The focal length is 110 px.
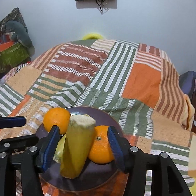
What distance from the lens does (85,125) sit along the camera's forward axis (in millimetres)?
137

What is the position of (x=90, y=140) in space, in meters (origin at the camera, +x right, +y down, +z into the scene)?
(-0.009, 0.061, 0.147)

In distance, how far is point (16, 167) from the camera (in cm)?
5.0

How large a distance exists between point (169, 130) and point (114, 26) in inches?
42.61

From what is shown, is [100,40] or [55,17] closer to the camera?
[100,40]

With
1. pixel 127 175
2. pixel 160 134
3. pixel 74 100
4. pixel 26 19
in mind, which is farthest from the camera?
pixel 26 19

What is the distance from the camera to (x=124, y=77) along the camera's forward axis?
1.112 ft

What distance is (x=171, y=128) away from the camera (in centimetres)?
21.4

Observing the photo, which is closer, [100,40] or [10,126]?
[10,126]

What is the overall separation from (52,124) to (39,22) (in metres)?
1.401

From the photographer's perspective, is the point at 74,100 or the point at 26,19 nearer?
the point at 74,100

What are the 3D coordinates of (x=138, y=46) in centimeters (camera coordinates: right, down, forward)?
(20.1, -24.2, 45.1)

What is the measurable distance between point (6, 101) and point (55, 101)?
0.199 m

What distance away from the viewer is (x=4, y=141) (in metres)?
0.080

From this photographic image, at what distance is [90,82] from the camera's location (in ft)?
1.113

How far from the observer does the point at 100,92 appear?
316 mm

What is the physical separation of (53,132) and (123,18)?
45.95 inches

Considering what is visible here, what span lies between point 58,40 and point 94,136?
1316 mm

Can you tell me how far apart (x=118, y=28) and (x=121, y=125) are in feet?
3.483

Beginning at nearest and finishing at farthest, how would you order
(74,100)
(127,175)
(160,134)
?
(127,175) → (160,134) → (74,100)

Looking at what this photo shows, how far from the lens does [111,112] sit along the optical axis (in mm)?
271

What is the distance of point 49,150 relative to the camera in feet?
0.240

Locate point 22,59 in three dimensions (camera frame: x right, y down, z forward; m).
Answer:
(-1.023, -0.559, 1.162)
